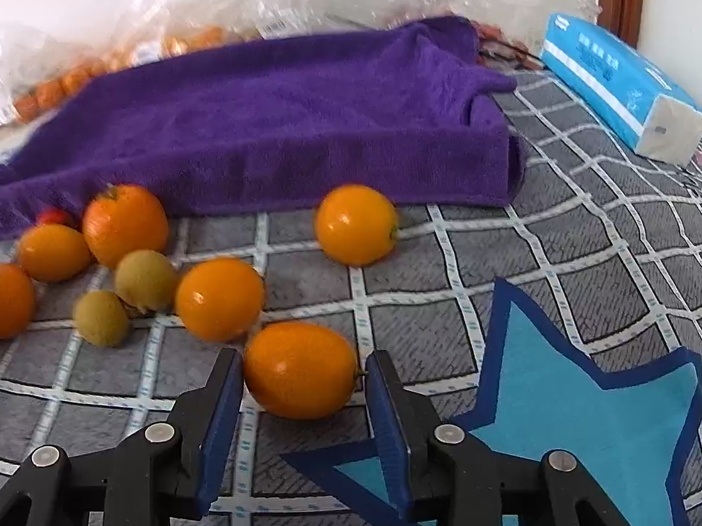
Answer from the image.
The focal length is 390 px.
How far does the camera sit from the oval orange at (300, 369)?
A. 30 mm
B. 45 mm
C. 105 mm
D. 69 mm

C

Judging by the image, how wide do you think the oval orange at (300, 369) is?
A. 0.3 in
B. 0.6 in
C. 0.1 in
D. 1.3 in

D

